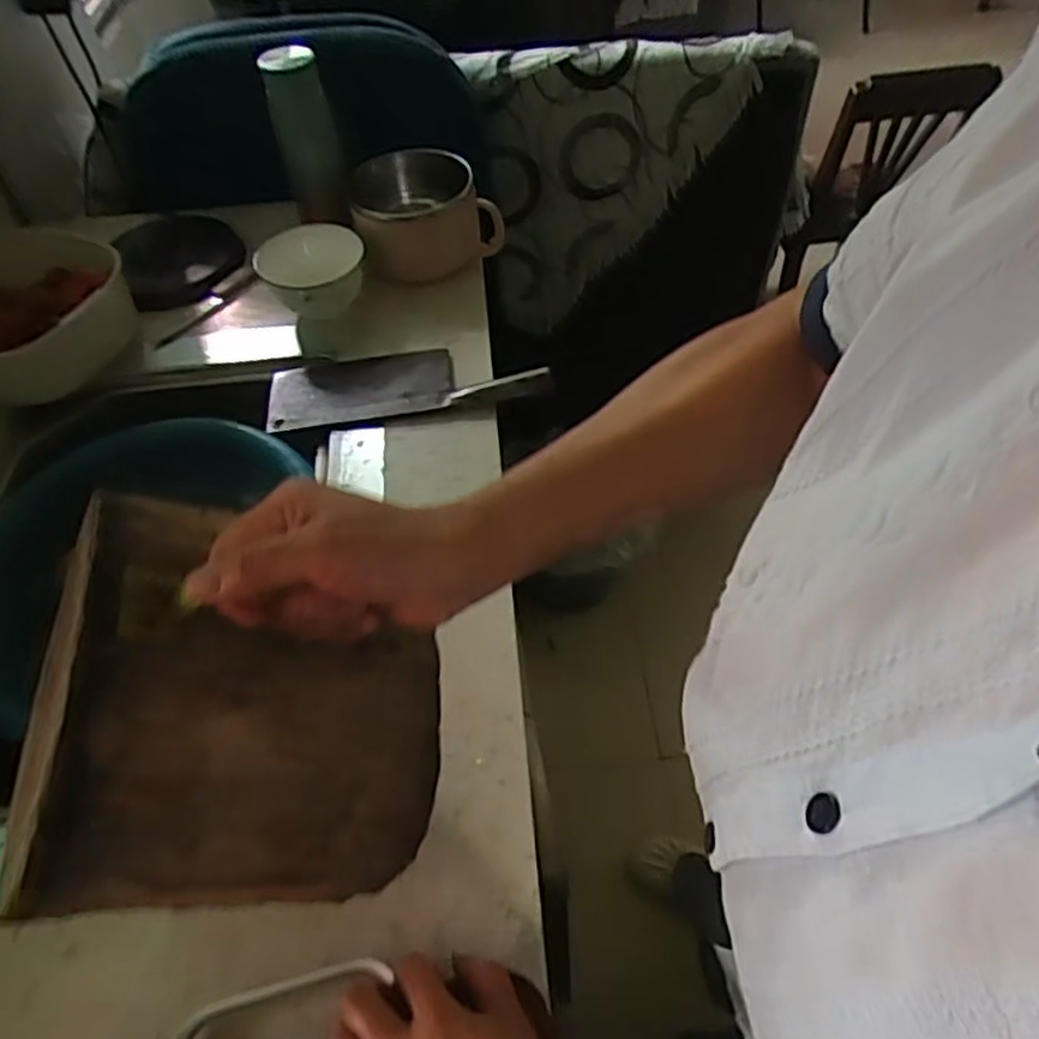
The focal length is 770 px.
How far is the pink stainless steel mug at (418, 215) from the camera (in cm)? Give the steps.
Endpoints: (350, 213), (501, 214)
Real size ≈ 17.1 cm
Size in the image = √((501 - 350)² + (214 - 213)²) = 151 px
Distance from the camera = focal length · real size / size in the image = 770 · 17.1 / 151 = 87.2 cm
